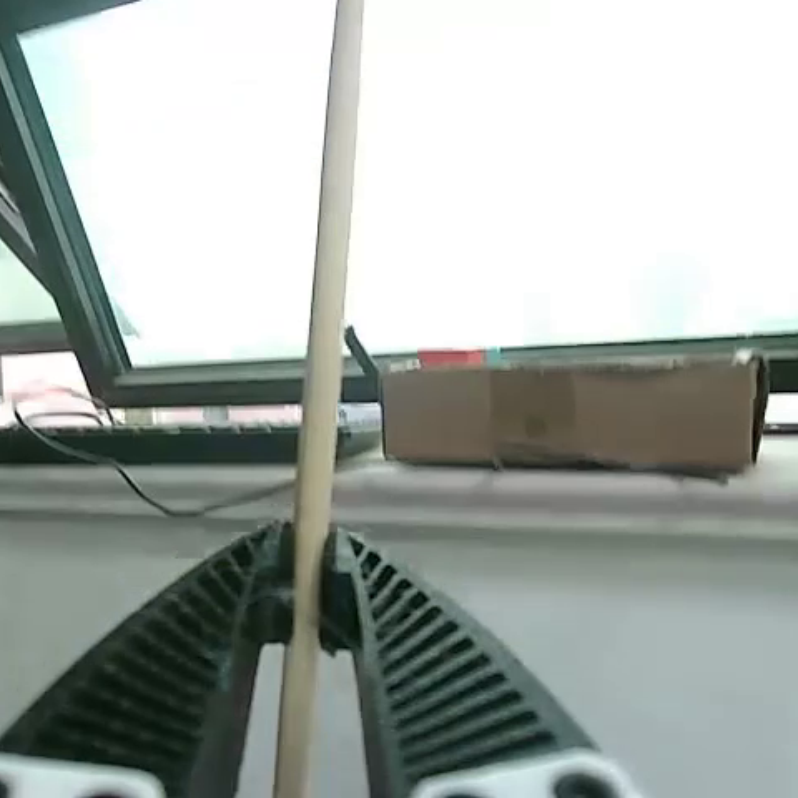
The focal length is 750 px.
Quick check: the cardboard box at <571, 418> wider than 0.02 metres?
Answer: yep
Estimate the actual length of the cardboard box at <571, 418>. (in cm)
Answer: It measures roughly 18.7 centimetres.
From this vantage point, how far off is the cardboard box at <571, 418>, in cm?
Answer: That's 37.5 centimetres.
